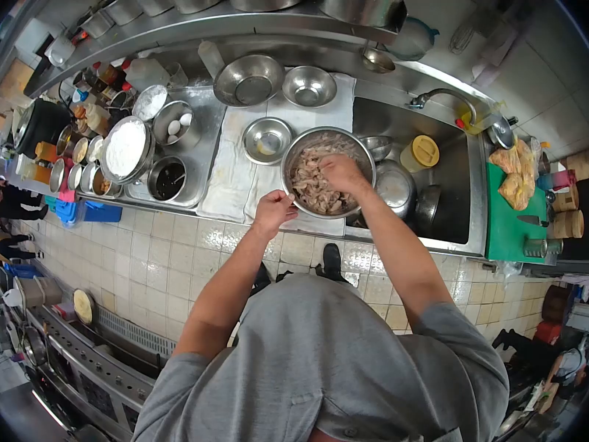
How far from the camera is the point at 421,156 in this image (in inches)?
33.78

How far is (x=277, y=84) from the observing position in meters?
0.65

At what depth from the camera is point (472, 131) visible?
2.283 ft

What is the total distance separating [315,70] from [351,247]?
4.026 ft

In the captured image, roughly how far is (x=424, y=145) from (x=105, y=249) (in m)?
2.79

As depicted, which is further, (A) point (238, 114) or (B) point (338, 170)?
(A) point (238, 114)

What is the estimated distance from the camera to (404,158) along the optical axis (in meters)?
0.99

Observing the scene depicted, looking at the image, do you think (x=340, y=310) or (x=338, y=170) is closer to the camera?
(x=340, y=310)

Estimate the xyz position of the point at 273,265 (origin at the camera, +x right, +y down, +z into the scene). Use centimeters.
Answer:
(-14.6, 31.5, 156.8)

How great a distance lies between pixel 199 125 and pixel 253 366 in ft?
2.48

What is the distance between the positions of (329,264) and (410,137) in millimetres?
968

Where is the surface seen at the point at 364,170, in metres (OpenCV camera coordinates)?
(0.203, -0.144, 0.621)

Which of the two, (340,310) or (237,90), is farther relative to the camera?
(237,90)

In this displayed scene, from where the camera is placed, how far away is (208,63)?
61.8cm

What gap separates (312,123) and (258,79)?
0.28 meters

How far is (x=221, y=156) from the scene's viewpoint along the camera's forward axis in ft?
2.26

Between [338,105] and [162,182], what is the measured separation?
649mm

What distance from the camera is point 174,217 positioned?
161.3 cm

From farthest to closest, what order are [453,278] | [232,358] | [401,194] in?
1. [453,278]
2. [401,194]
3. [232,358]

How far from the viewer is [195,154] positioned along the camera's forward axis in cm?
69.3

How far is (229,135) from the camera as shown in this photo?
0.69 meters

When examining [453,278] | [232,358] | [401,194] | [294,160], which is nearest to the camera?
[232,358]

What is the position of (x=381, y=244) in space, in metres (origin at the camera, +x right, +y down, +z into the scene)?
(0.182, 0.050, 0.450)
